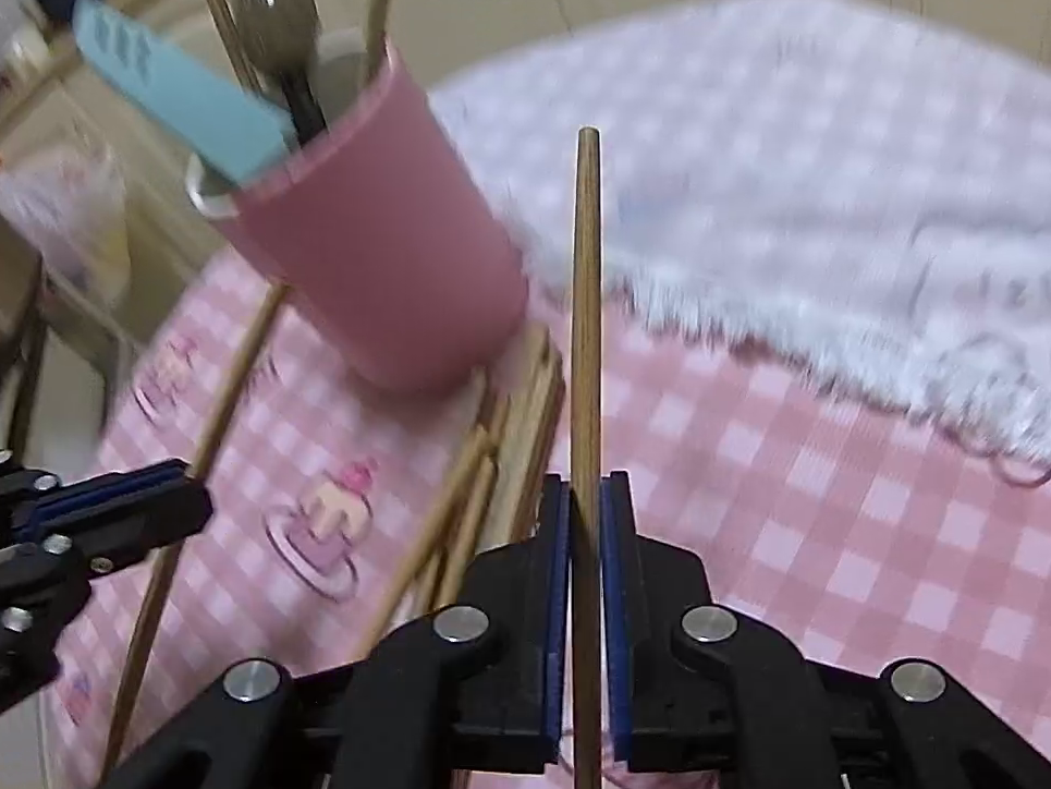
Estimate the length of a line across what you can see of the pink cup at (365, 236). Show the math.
Actual size ≈ 7.2 cm
Edges: (293, 303), (457, 153)
Apparent size = sqrt((457 - 293)^2 + (303 - 153)^2) = 222 px
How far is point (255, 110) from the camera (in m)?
0.204
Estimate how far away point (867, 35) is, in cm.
28.4
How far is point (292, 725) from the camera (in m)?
0.062
